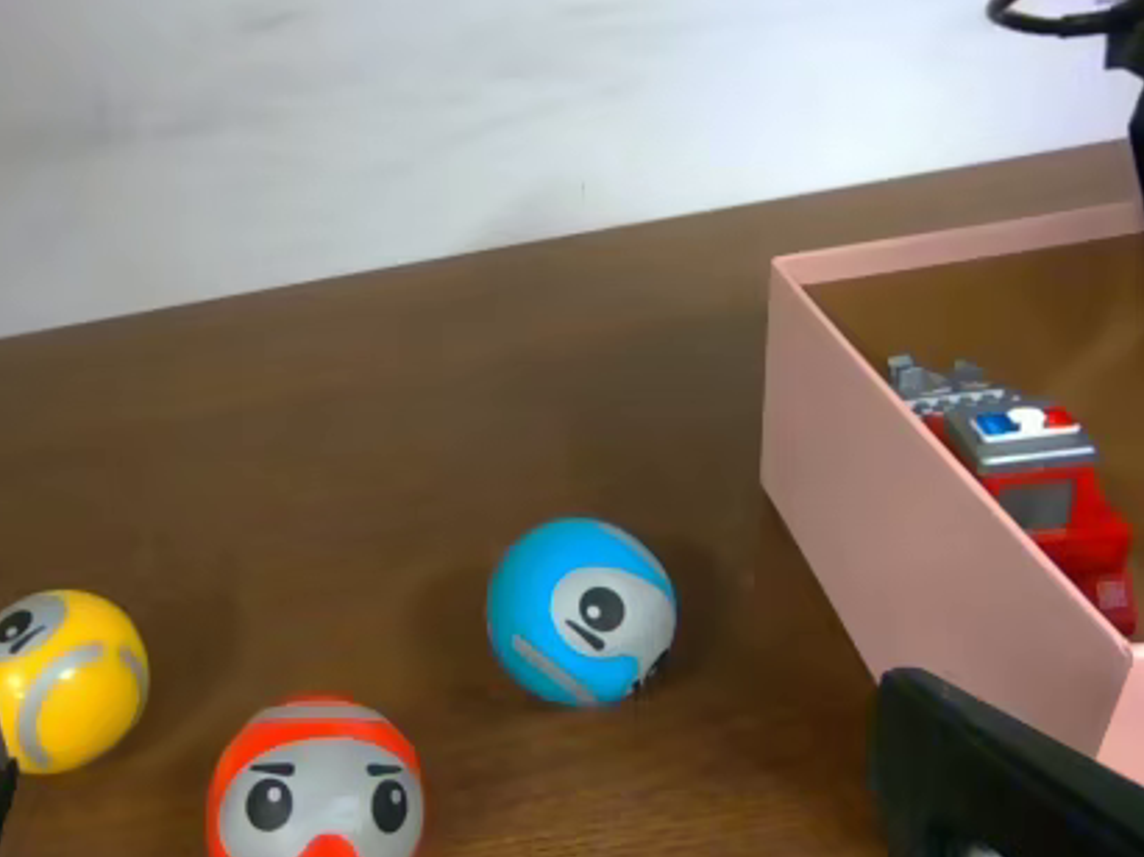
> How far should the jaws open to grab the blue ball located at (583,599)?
55 millimetres
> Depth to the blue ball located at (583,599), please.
264 millimetres
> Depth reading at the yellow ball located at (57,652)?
277 millimetres
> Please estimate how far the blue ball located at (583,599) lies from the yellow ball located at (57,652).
161 millimetres
